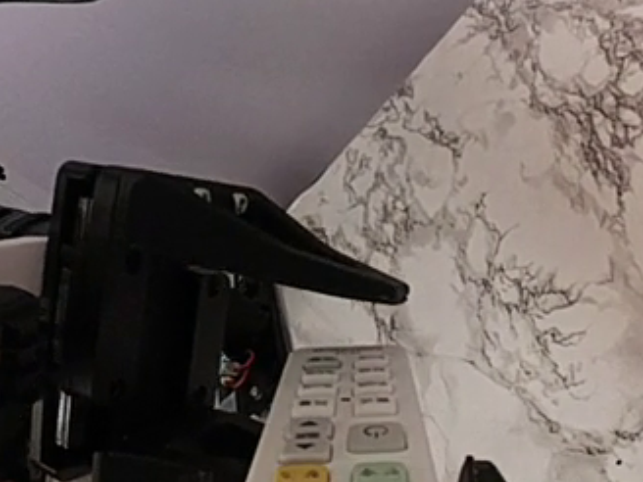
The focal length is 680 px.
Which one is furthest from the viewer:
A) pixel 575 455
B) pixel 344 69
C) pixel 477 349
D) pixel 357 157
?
pixel 344 69

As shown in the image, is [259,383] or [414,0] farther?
[414,0]

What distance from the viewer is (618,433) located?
12.83 inches

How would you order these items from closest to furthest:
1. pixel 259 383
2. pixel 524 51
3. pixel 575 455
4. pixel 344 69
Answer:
1. pixel 575 455
2. pixel 524 51
3. pixel 259 383
4. pixel 344 69

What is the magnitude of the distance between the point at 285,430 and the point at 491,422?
30.0 cm

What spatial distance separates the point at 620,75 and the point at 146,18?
0.50m

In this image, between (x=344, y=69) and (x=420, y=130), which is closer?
(x=420, y=130)

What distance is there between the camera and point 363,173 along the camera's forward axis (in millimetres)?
687

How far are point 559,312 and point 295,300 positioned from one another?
1.046 ft

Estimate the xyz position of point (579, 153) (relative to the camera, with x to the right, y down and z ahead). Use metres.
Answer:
(0.183, -0.059, 0.453)

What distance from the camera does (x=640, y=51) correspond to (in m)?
0.44

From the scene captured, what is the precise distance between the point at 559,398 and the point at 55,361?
28.7 centimetres

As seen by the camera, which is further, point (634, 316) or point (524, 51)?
point (524, 51)

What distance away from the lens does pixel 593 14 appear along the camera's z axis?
511 millimetres

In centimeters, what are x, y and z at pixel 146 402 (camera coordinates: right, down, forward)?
(-5.7, 5.4, 21.3)

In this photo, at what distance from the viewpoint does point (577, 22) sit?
1.708 feet

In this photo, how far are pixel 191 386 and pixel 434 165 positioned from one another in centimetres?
41.2

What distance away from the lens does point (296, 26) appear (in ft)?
2.41

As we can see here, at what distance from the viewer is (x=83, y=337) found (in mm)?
186

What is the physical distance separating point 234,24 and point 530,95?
0.35 metres

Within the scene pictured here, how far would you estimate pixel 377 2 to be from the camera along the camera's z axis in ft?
2.42

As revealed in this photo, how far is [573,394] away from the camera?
363mm

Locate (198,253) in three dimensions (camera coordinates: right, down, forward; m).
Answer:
(-0.033, 0.004, 0.179)
